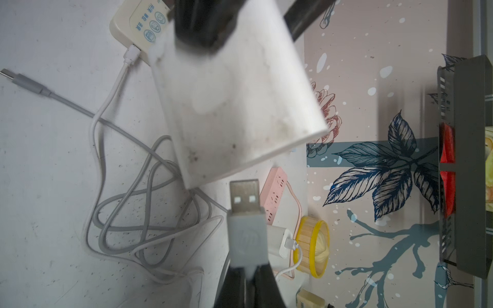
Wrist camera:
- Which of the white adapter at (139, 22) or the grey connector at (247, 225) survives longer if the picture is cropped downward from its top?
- the grey connector
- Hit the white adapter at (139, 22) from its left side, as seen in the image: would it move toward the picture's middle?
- yes
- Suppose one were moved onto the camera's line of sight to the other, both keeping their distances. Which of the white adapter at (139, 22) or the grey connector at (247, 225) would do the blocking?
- the grey connector
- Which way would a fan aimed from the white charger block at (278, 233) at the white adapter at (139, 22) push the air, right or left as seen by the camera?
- left
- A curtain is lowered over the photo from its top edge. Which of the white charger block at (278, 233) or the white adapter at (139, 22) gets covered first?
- the white adapter
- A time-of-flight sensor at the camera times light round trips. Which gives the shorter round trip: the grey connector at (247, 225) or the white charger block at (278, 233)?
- the grey connector
